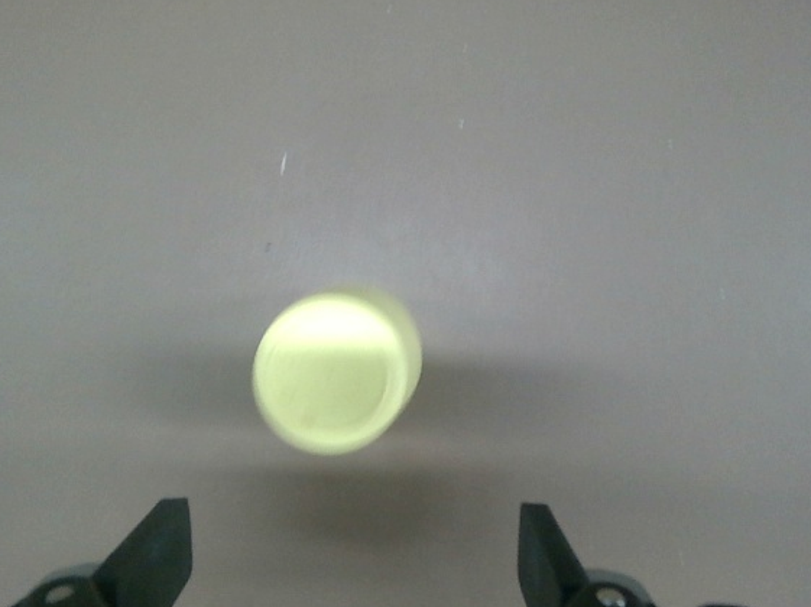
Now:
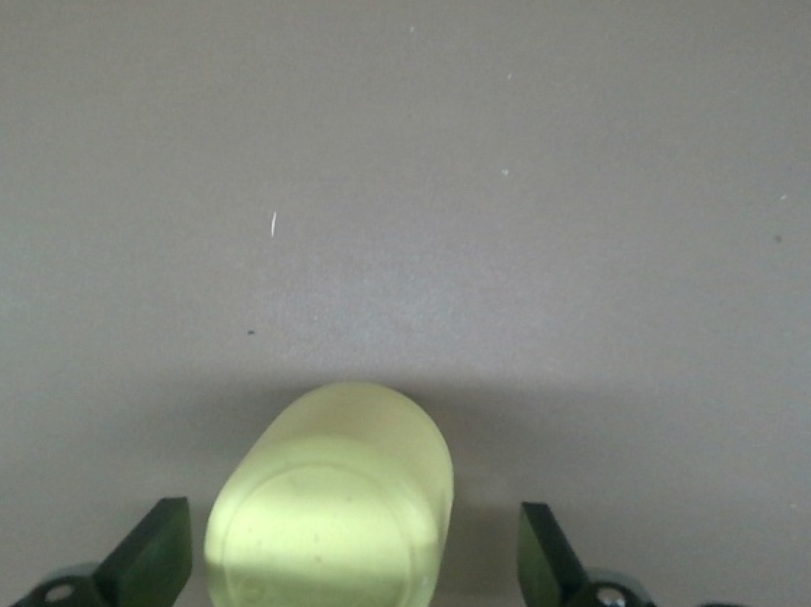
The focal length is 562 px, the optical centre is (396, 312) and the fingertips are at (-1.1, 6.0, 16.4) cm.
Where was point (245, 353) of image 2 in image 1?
[264, 264]
